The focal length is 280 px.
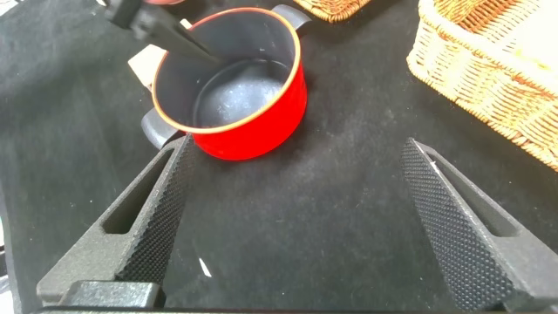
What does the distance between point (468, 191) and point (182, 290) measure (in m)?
0.236

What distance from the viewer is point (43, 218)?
32.6cm

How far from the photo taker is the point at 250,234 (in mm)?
255

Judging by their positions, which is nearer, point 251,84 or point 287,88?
point 287,88

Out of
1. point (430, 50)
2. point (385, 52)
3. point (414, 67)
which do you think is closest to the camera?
point (430, 50)

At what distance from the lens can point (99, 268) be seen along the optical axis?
0.070m

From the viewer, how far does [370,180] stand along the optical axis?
250mm

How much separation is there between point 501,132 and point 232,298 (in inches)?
10.46

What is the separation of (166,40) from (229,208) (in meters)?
0.161

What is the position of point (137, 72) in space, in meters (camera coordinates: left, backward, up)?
(0.181, -0.365, 0.113)

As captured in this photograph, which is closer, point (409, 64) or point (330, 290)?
point (330, 290)

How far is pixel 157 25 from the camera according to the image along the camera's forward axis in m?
0.234

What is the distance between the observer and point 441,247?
99 mm

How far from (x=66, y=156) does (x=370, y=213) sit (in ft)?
1.210

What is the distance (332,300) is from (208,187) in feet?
0.505

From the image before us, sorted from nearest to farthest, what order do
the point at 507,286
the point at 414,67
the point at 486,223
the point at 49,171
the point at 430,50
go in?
the point at 507,286 → the point at 486,223 → the point at 430,50 → the point at 414,67 → the point at 49,171

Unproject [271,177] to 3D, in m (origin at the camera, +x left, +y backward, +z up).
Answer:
(0.005, -0.273, -0.017)

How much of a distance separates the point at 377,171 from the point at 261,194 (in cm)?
10.7

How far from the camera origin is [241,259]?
24.7 centimetres

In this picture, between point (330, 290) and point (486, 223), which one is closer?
point (486, 223)

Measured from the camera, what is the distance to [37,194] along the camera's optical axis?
342 mm

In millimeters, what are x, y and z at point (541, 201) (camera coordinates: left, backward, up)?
(-199, -211, -31)

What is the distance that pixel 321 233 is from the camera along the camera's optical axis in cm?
24.1
